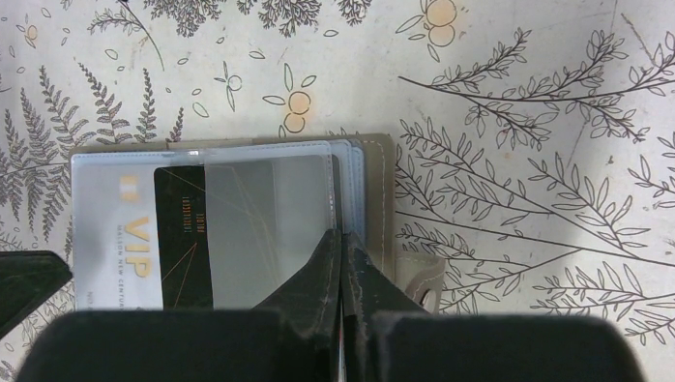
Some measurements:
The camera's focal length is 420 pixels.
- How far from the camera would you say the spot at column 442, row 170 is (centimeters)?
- approximately 14.4 centimeters
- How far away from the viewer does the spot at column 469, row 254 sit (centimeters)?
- approximately 14.3 centimeters
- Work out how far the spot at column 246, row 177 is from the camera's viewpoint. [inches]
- approximately 6.3 inches
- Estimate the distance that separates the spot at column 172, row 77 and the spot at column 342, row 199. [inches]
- approximately 3.9 inches
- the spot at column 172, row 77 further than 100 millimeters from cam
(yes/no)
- yes
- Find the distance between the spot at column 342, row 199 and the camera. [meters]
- approximately 0.149 meters
